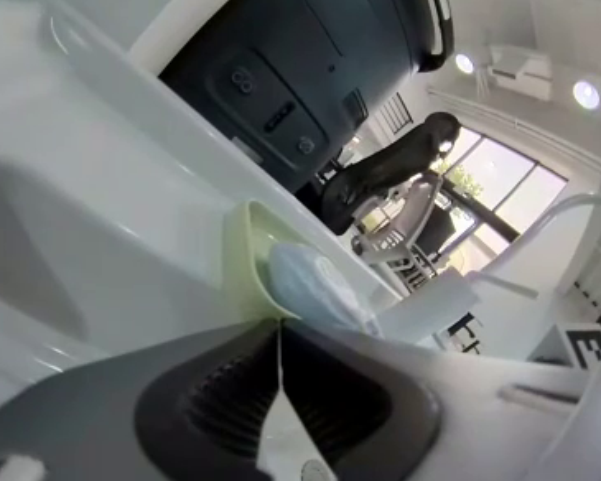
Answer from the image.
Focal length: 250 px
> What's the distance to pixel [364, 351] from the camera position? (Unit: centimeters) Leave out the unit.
8.5
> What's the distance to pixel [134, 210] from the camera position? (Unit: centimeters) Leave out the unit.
9.1
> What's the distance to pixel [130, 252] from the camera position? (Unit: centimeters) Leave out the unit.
8.5
